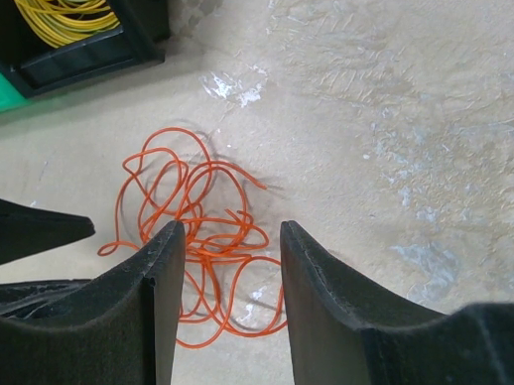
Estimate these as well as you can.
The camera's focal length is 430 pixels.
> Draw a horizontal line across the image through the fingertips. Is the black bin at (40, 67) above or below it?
above
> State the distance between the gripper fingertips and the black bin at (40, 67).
around 212 millimeters
